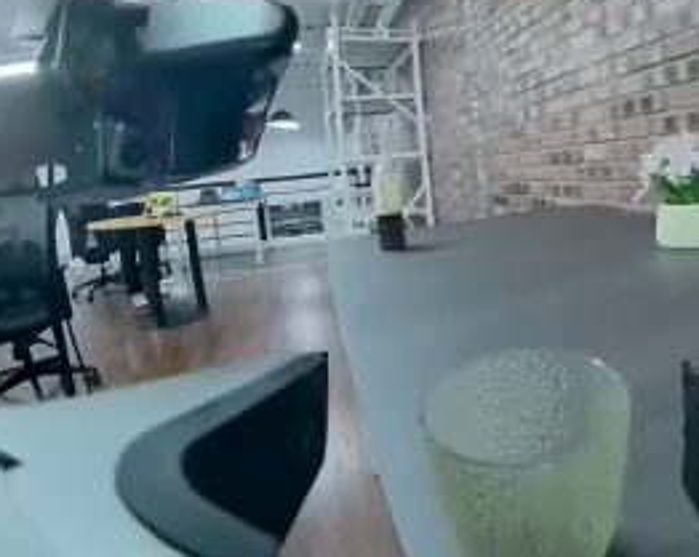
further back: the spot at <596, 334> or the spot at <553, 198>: The spot at <553, 198>
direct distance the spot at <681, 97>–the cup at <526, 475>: 96.0cm
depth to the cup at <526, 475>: 11.5cm
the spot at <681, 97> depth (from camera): 62.5cm
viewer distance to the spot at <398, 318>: 51.6cm
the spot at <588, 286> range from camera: 47.6cm
